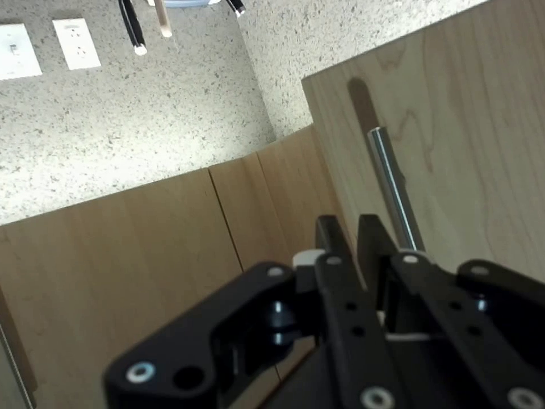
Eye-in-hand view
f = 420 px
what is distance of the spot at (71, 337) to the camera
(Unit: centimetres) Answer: It's roughly 61.5 centimetres from the lens.
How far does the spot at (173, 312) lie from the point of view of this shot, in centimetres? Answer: The spot at (173, 312) sits about 69.5 centimetres away.
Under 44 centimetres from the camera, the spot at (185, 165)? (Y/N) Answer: N
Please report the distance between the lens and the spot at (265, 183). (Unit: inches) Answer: About 29.9 inches from the camera.
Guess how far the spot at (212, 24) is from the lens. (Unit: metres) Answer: Its depth is about 1.125 metres.
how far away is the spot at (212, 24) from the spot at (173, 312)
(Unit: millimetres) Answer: Just about 791 millimetres.
